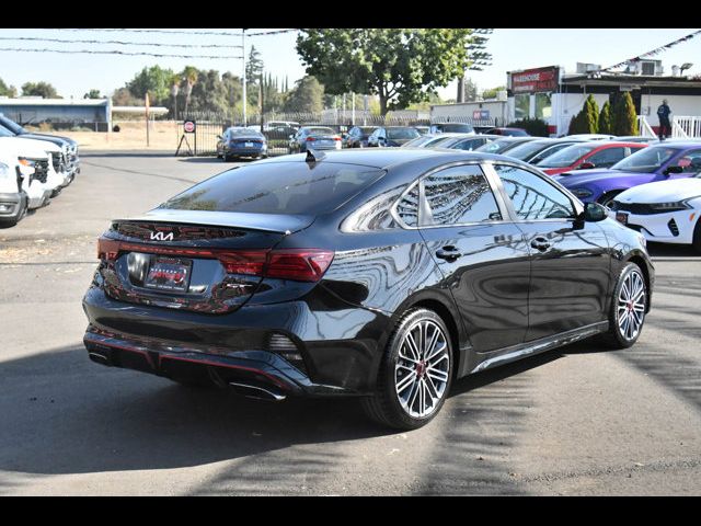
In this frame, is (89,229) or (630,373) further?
(89,229)

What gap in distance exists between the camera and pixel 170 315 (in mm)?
4984

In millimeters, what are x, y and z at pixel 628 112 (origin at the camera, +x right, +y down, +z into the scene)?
(11446, -6209, 37531)

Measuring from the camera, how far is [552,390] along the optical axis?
20.5 ft

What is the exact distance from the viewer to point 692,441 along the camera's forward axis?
5.18 metres

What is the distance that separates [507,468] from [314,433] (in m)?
1.18

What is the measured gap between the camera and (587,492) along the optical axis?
4367 mm

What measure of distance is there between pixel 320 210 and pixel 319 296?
2.00ft

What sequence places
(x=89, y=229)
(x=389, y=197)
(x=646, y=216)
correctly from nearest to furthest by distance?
(x=389, y=197)
(x=646, y=216)
(x=89, y=229)

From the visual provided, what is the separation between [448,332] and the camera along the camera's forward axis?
5.59 m

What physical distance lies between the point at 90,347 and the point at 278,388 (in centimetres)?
134

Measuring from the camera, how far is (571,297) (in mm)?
6637

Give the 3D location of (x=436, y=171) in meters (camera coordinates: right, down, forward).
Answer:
(0.55, -0.59, 5.86)

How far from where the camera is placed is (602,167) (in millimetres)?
18047

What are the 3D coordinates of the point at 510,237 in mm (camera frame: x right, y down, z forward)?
(1075, -173, 6102)

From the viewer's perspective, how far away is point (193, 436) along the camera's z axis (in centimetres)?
522

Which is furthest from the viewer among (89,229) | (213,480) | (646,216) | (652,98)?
(652,98)

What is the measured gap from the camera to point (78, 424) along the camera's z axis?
17.8 feet

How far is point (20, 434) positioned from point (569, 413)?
3304 mm

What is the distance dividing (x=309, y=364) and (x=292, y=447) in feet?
1.88

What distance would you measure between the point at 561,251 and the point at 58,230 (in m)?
10.8

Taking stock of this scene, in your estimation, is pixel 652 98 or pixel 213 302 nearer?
pixel 213 302

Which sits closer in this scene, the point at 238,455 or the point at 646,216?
the point at 238,455
